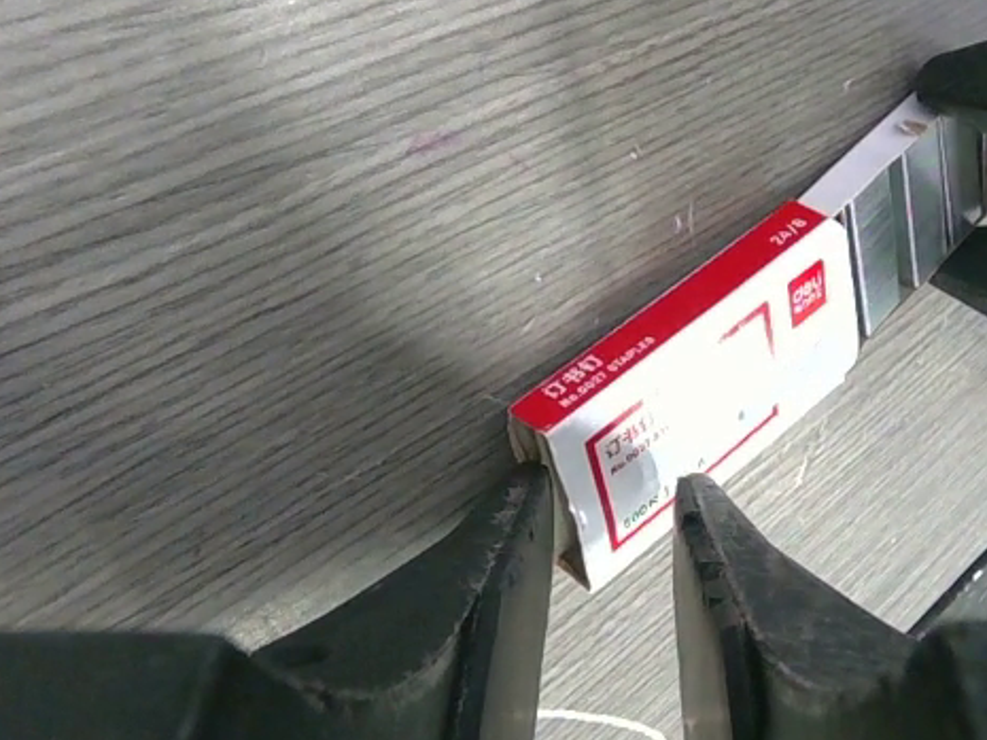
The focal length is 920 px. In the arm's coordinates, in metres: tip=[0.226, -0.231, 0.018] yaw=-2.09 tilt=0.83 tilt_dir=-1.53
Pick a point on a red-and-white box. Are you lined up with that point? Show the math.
Red-and-white box: pixel (665, 408)
Where the gripper would land, going straight down: (601, 486)
Error right in the image ≈ 0.010 m
Error up in the image ≈ 0.013 m
Image right, in the arm's axes = (cos(yaw), sin(yaw)) = (cos(-2.09), sin(-2.09)) = (-0.496, -0.868)
Image up, in the arm's axes = (-sin(yaw), cos(yaw)) = (0.868, -0.496)
Move = error right × image right + error up × image up = 0.010 × (-0.496, -0.868) + 0.013 × (0.868, -0.496) = (0.006, -0.015) m
Target = tip + move = (0.226, -0.231) + (0.006, -0.015) = (0.232, -0.246) m
Length of the move = √(0.006² + (-0.015)²) = 0.016 m
Lined up (within 0.02 m)? 0.016 < 0.02, so yes
